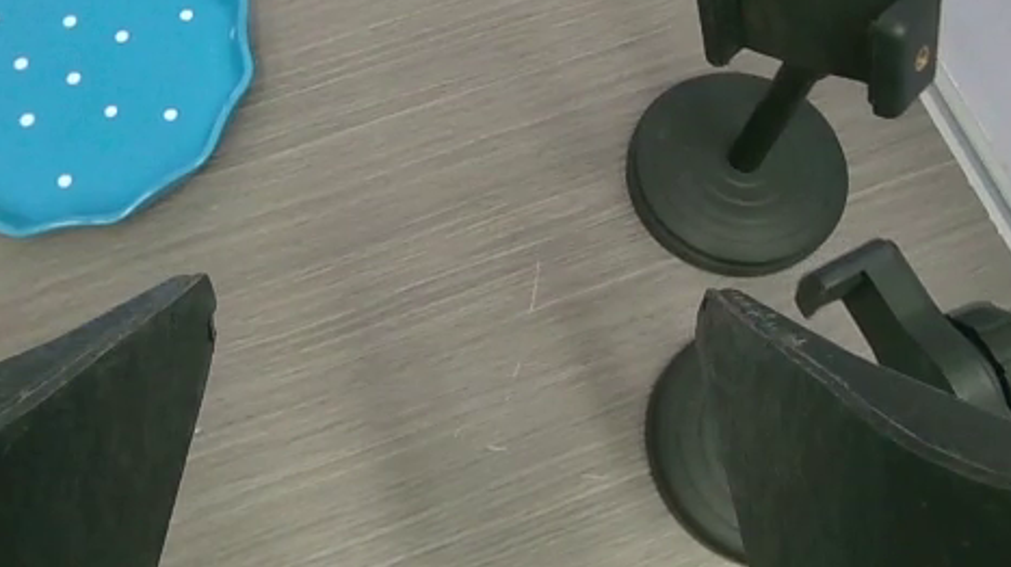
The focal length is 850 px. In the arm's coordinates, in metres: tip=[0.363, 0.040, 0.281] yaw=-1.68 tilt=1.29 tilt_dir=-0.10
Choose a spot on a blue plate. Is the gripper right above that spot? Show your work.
Blue plate: pixel (70, 76)
Going straight down, the gripper lands at: (487, 475)
Error right in the image ≈ -0.228 m
Error up in the image ≈ 0.208 m
Image right, in the arm's axes = (cos(yaw), sin(yaw)) = (cos(-1.68), sin(-1.68)) = (-0.109, -0.994)
Image up, in the arm's axes = (-sin(yaw), cos(yaw)) = (0.994, -0.109)
Move = error right * image right + error up * image up = -0.228 * (-0.109, -0.994) + 0.208 * (0.994, -0.109) = (0.232, 0.204) m
Goal = tip + move = (0.363, 0.040) + (0.232, 0.204) = (0.595, 0.244) m
Distance to move = sqrt(0.232^2 + 0.204^2) = 0.309 m
Lined up (within 0.02 m)? 0.309 >= 0.02, so no
